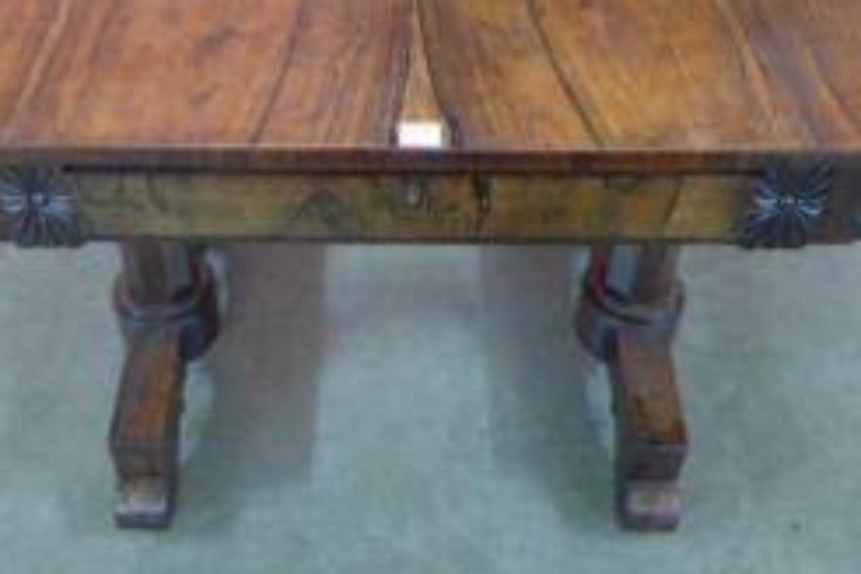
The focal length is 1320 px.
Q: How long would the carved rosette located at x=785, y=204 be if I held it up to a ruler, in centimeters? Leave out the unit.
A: 10
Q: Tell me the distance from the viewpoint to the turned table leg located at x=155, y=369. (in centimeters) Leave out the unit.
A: 171
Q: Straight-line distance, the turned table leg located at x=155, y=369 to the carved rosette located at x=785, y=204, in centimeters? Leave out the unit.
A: 86
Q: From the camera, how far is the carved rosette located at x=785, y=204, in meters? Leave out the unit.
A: 1.24
